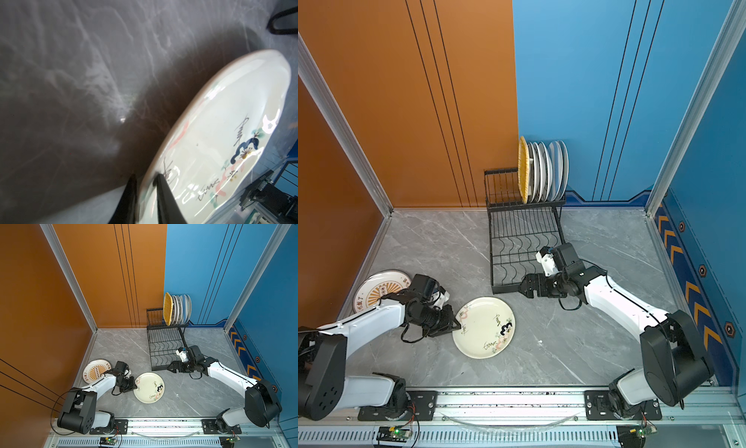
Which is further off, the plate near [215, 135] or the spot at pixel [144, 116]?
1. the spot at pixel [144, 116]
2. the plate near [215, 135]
2
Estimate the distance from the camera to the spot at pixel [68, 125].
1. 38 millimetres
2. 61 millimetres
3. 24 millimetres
2
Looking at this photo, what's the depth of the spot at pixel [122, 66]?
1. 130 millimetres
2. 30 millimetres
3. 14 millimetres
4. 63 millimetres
4
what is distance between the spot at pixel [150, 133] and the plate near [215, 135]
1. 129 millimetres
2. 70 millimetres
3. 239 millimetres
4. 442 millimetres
2
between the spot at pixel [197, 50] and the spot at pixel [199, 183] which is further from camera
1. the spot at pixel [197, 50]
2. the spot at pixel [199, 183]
2
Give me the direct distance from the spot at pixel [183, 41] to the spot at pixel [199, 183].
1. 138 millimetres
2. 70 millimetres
1
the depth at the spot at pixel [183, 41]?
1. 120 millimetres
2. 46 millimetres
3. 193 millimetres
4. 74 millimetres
4
